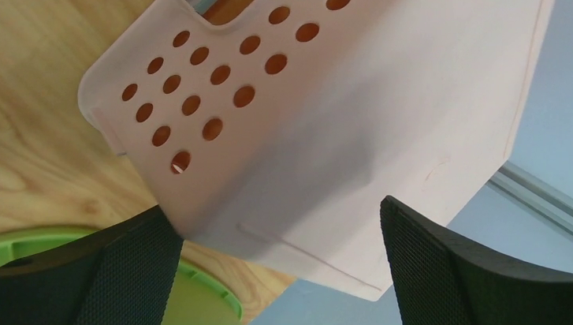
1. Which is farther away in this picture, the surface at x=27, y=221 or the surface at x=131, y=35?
the surface at x=27, y=221
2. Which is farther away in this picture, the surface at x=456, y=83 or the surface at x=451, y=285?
the surface at x=456, y=83
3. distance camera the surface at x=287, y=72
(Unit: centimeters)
10 cm
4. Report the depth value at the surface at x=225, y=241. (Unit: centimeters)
11 cm
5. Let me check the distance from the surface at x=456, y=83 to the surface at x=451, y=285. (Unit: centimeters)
9 cm
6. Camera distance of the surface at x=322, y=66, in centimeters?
9 cm
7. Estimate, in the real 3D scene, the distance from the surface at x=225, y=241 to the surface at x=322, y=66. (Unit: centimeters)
6 cm
